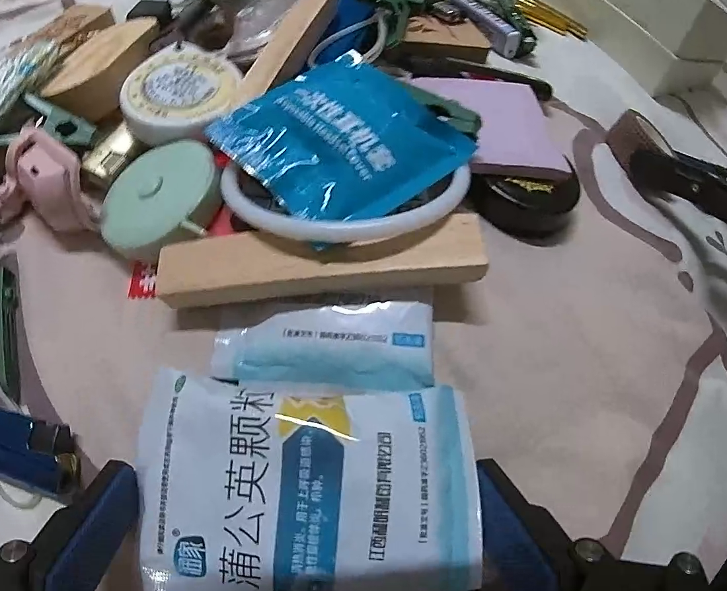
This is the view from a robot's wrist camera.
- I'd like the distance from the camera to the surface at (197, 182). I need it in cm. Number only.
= 12.3
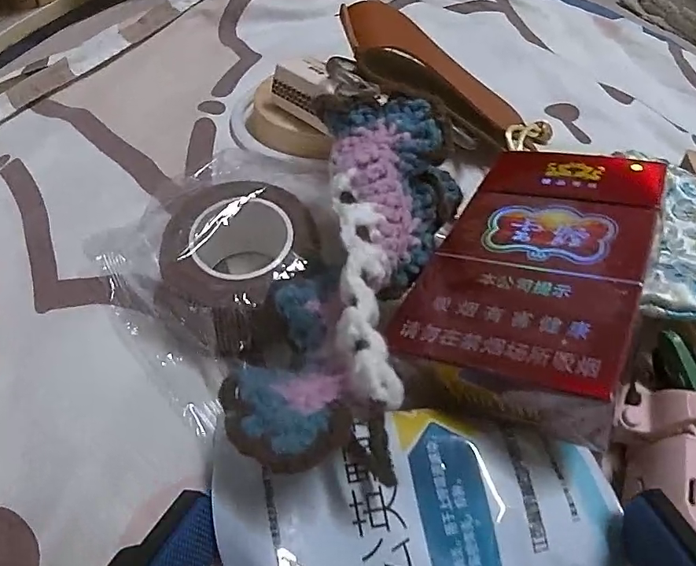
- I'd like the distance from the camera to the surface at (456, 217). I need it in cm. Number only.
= 13.2
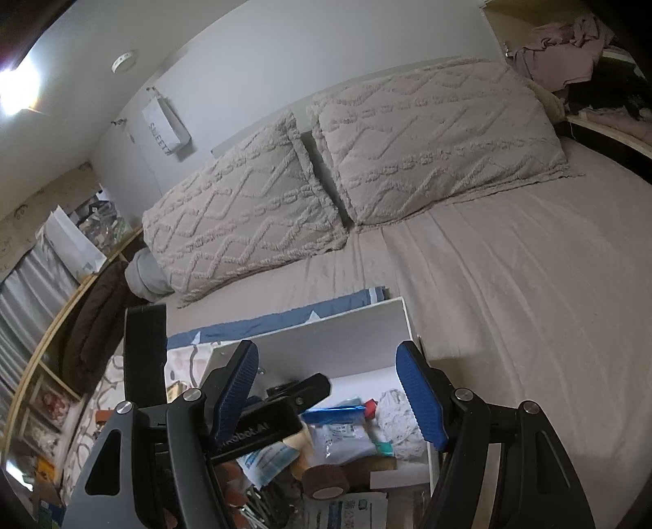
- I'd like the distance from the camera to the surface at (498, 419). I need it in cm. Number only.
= 6.3
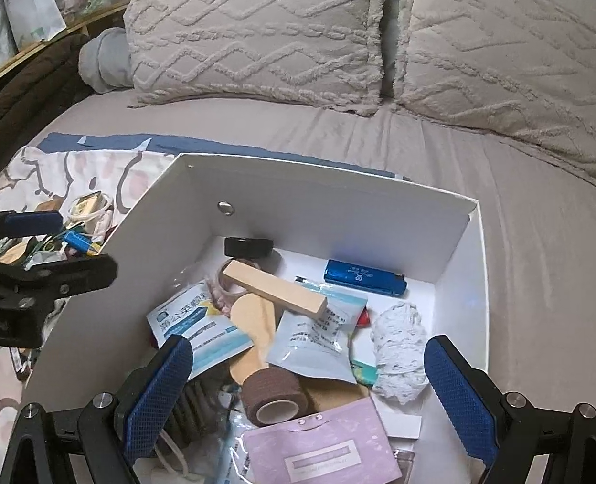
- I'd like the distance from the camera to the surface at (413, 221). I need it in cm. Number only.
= 22.4
